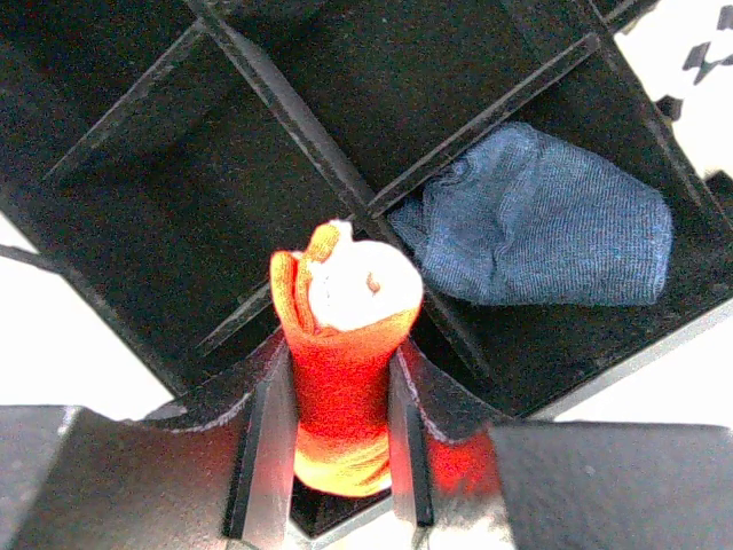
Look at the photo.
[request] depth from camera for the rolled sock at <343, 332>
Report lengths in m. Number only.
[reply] 0.114
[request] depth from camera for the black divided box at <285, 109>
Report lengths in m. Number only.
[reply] 0.138
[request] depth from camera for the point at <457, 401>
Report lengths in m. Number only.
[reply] 0.085
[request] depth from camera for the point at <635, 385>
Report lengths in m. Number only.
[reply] 0.205
